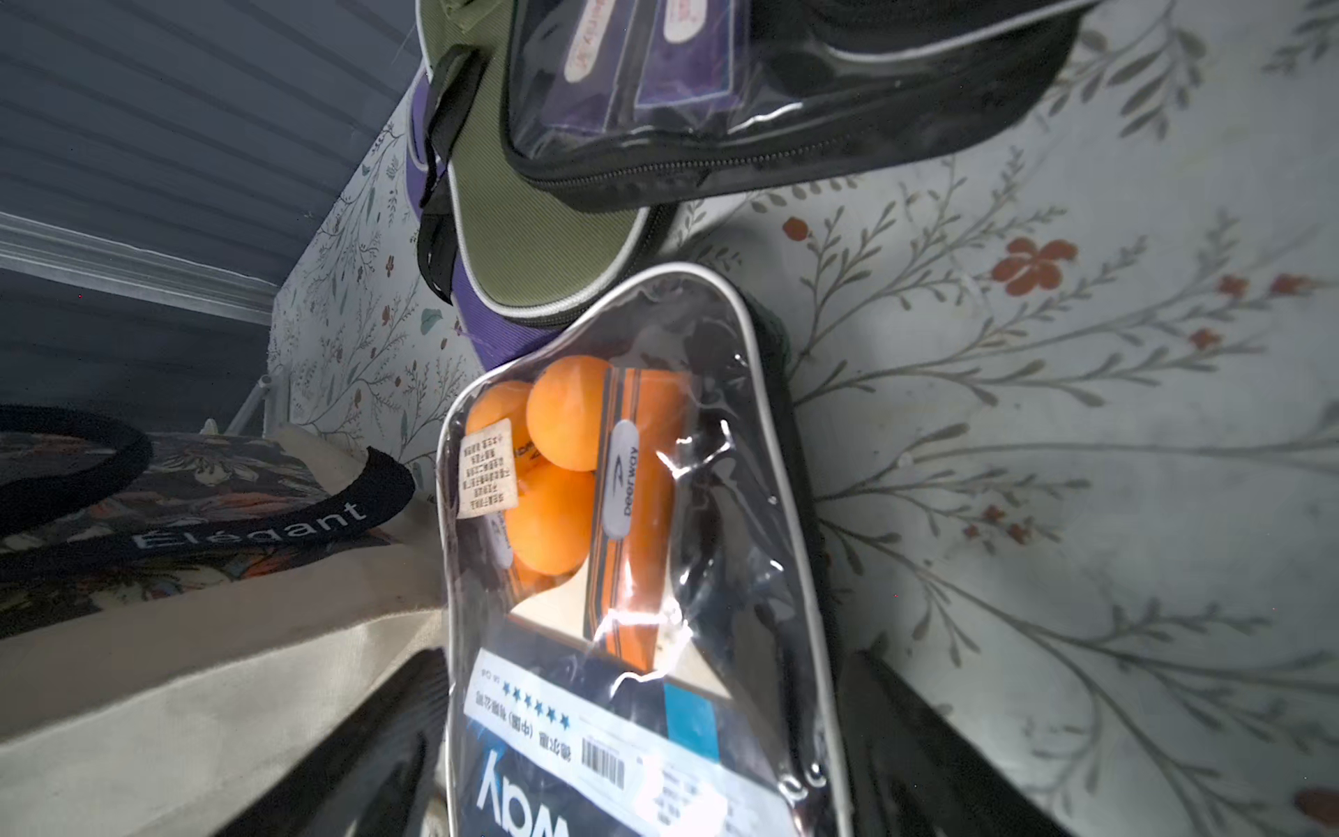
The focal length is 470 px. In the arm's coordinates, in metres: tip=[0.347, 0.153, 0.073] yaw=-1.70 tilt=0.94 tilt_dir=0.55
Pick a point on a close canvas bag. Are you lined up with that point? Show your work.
Close canvas bag: at (178, 678)
Going straight down, the gripper lands at: (734, 650)
Offset right in the picture ≈ -0.164 m
Offset up in the picture ≈ -0.020 m
Picture right, in the arm's axes = (cos(yaw), sin(yaw)) = (cos(-1.70), sin(-1.70)) = (-0.129, -0.992)
Picture up, in the arm's axes = (-sin(yaw), cos(yaw)) = (0.992, -0.129)
Move = offset right * picture right + offset up * picture up = -0.164 * (-0.129, -0.992) + (-0.020) * (0.992, -0.129) = (0.001, 0.165) m
Target = tip + move = (0.347, 0.153) + (0.001, 0.165) = (0.348, 0.318) m
Length of the move = sqrt(0.001^2 + 0.165^2) = 0.165 m
Lined up (within 0.02 m)? 0.165 >= 0.02, so no
